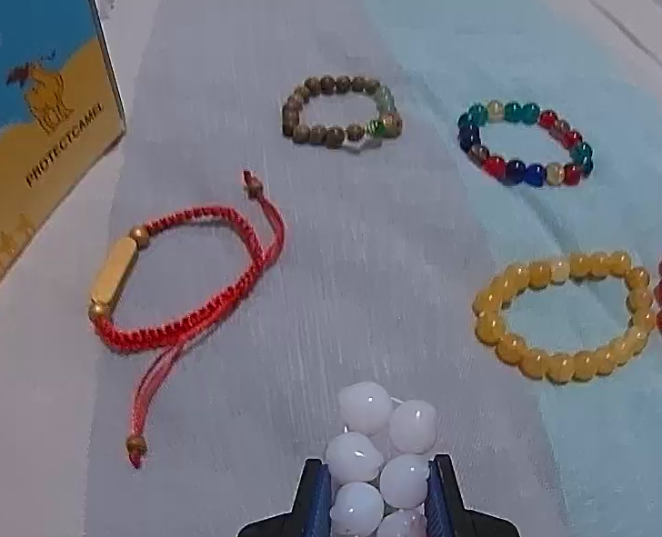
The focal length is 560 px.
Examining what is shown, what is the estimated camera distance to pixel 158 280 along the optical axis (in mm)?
197

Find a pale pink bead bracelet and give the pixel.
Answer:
[376,504]

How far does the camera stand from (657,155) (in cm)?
25.1

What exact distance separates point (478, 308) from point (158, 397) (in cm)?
11.2

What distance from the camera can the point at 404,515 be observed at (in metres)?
0.115

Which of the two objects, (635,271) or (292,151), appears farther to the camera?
(292,151)

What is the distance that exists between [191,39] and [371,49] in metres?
0.115

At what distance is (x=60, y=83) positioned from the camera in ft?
0.675

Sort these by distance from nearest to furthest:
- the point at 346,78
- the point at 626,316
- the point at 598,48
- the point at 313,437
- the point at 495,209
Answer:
the point at 313,437 < the point at 626,316 < the point at 495,209 < the point at 346,78 < the point at 598,48

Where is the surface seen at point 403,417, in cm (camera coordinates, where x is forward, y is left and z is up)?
(13.3, -1.8, -3.7)

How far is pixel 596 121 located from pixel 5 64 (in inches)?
10.92

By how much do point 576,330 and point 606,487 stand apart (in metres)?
0.060

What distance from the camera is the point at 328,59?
304 millimetres

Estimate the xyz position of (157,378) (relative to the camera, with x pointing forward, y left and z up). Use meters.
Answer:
(0.172, 0.056, -0.034)

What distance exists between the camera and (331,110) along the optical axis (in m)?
0.266

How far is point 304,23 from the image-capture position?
34.1cm

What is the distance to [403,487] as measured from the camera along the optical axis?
0.115 m

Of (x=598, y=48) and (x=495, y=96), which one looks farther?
(x=598, y=48)
